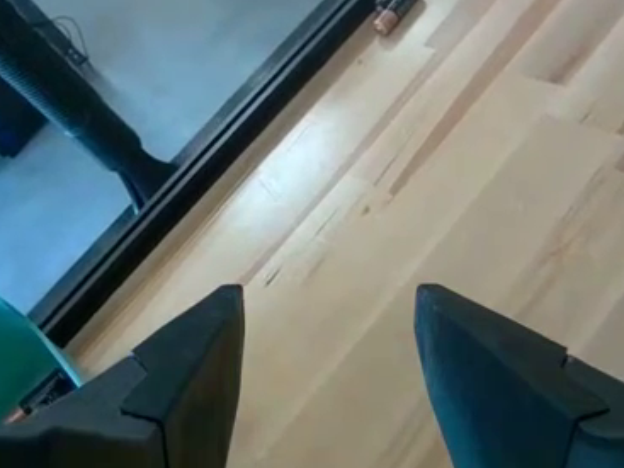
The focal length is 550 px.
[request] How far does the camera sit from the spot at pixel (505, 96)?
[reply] 347 millimeters
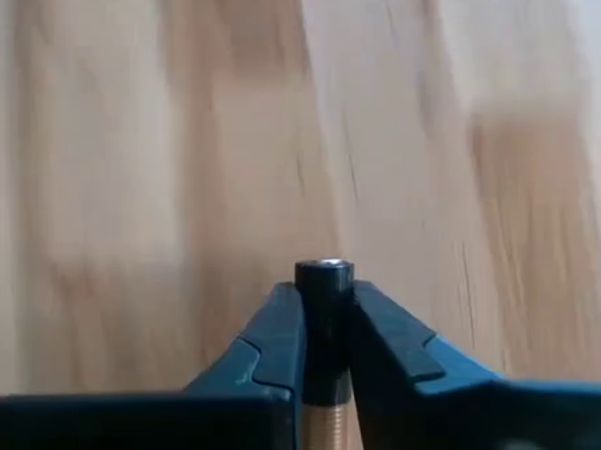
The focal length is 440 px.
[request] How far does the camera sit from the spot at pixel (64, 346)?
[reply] 112 millimeters
